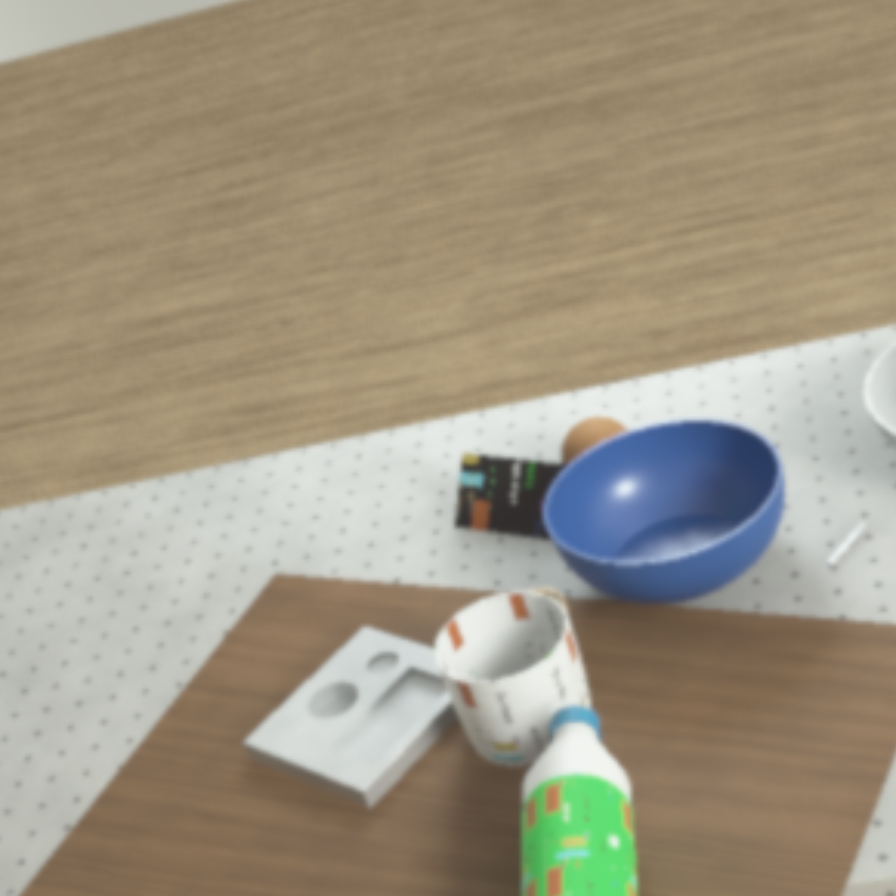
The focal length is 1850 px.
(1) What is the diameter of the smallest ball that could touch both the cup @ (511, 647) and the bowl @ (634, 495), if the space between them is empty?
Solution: 1.8 inches.
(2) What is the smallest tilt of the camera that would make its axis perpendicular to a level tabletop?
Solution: 59°.
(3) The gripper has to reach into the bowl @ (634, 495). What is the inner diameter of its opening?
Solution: 6.1 inches.
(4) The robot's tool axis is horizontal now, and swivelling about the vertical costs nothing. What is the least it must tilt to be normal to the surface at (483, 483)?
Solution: 39°.
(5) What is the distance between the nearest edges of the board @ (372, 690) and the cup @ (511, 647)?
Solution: 0.4 inches.
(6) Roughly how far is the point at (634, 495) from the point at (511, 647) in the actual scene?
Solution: 6.8 inches.
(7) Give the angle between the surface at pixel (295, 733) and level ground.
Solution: 1°.
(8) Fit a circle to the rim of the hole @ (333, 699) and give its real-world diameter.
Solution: 1.4 inches.
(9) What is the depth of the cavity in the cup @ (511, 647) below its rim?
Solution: 2.5 inches.
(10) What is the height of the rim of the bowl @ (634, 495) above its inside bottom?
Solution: 2.3 inches.
